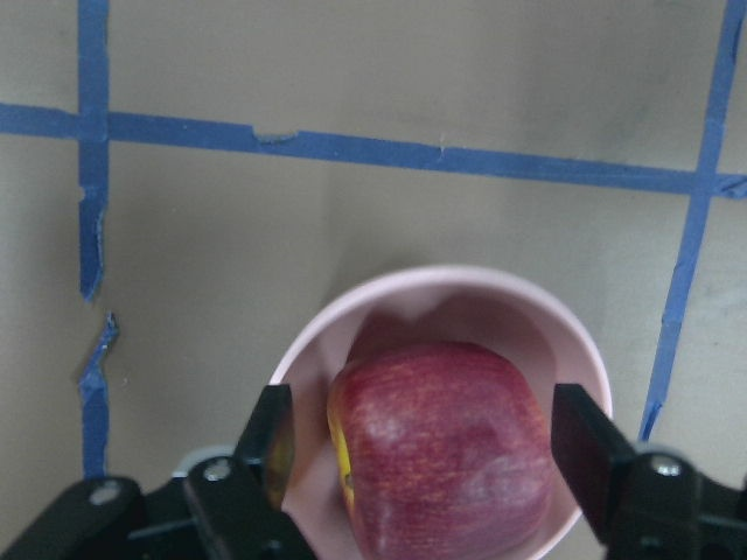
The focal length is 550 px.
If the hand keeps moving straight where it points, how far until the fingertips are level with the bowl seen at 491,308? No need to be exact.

It's 6 cm.

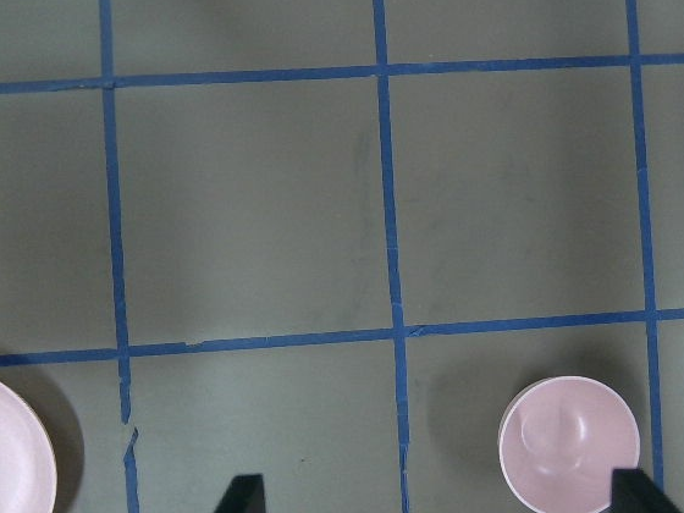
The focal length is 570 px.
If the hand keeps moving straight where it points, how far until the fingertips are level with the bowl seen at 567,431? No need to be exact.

It's 35 cm.

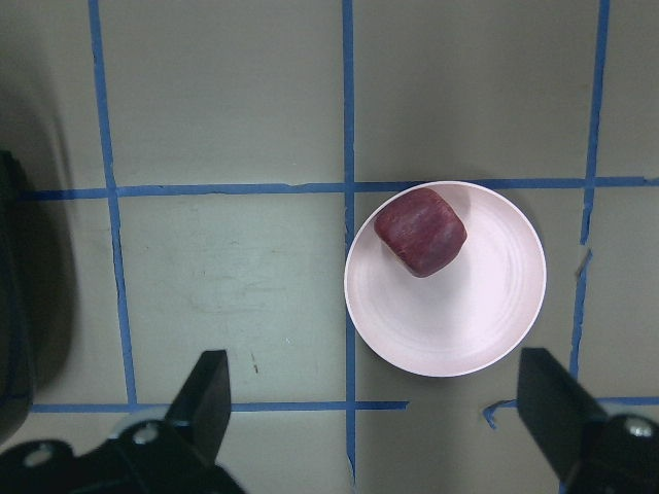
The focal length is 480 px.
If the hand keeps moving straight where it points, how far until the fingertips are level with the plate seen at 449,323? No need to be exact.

It's 33 cm.

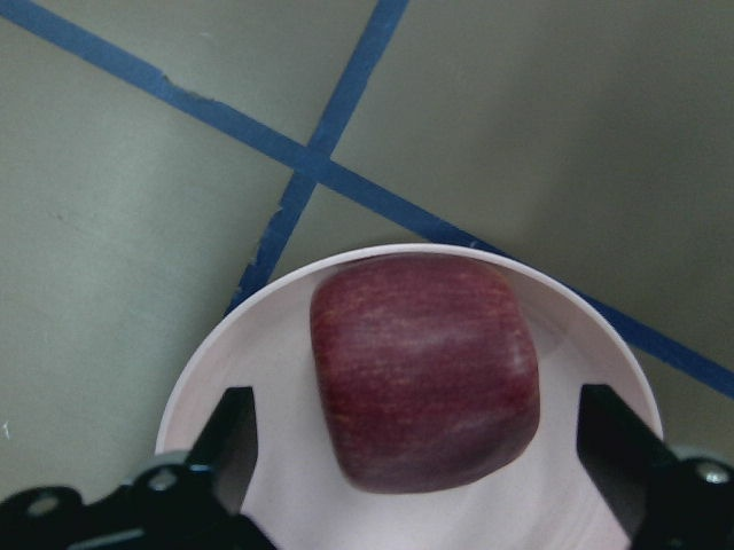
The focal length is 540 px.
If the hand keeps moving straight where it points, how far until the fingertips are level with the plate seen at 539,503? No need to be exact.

It's 6 cm.

